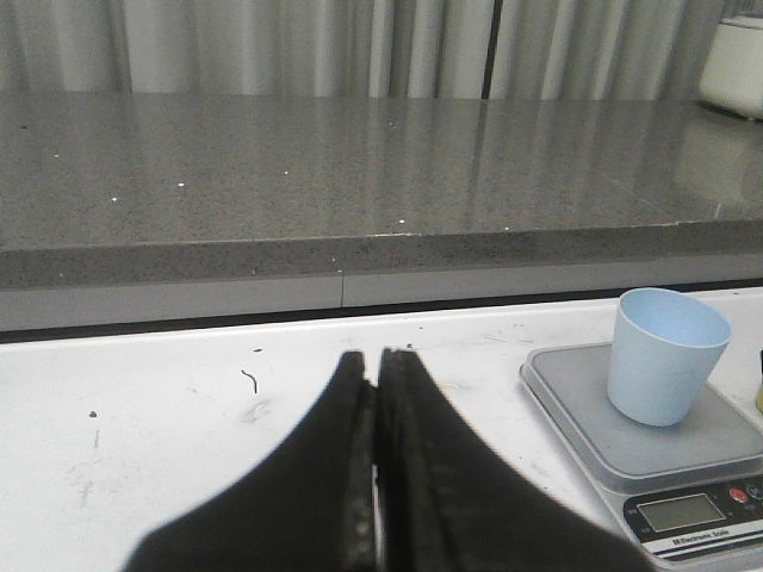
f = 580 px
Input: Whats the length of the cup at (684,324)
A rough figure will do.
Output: 101 millimetres
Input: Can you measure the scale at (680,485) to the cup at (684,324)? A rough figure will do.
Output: 115 millimetres
